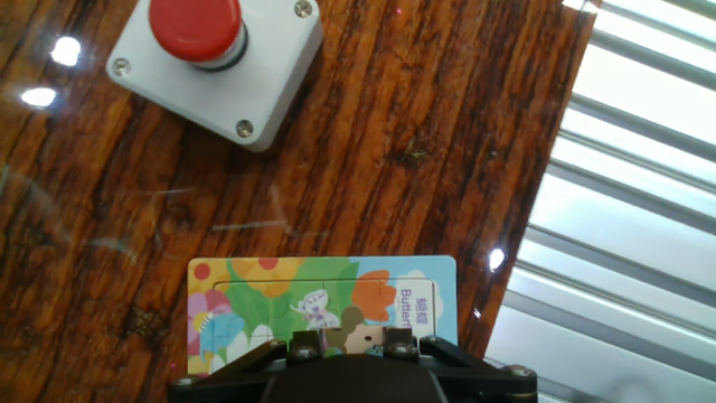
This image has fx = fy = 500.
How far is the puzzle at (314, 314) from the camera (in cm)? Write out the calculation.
Actual span ≈ 14.8 cm
Edges: (187, 316), (455, 313)
Span in the image = √((455 - 187)² + (316 - 313)²) = 268 px
Depth = focal length × actual span / span in the image = 500 × 14.8 / 268 = 27.6 cm
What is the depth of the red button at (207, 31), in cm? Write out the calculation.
Actual span ≈ 3.1 cm
Edges: (153, 31), (238, 31)
Span in the image = 238 - 153 = 85 px
Depth = focal length × actual span / span in the image = 500 × 3.1 / 85 = 18.2 cm
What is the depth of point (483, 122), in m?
0.290
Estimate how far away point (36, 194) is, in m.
0.280
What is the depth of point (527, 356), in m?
0.290
